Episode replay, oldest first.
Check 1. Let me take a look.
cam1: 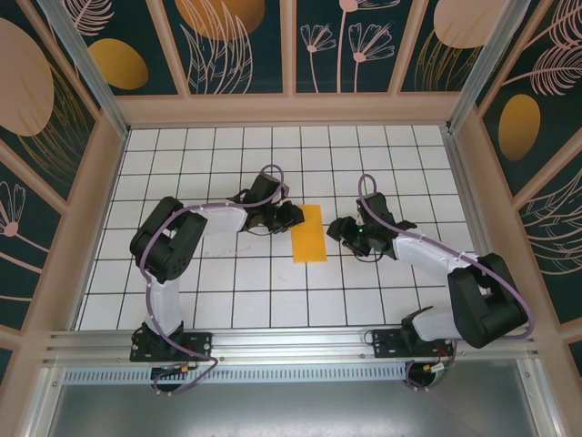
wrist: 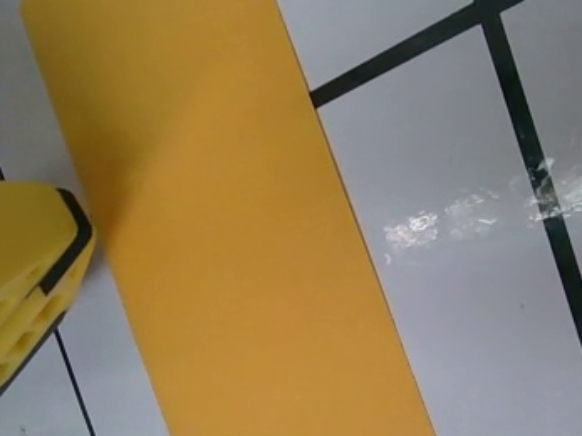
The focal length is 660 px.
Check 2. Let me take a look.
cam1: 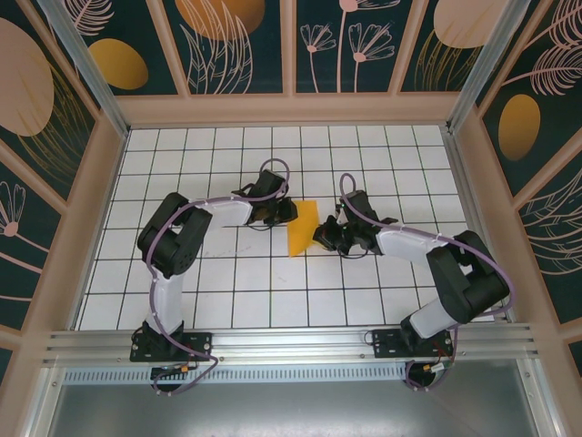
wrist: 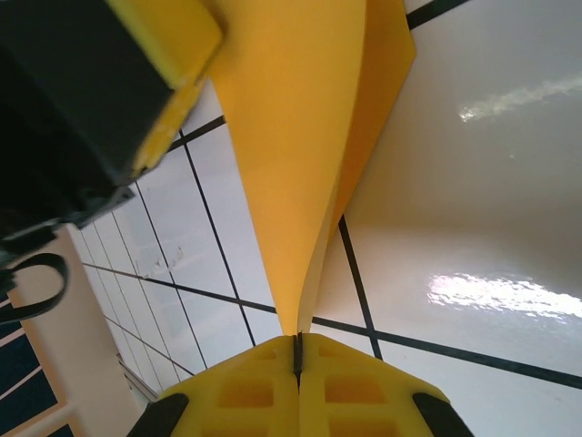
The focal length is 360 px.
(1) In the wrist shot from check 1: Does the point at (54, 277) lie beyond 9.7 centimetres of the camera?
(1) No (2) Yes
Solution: 2
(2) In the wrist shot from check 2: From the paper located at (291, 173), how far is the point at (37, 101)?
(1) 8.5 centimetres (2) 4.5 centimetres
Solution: 1
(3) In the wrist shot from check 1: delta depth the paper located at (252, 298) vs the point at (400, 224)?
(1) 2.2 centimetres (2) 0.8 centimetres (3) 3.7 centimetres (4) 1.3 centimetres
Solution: 3
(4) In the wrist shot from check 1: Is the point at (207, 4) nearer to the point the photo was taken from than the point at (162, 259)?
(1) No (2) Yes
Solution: 2
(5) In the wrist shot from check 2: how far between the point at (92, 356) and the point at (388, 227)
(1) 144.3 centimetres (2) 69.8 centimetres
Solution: 2
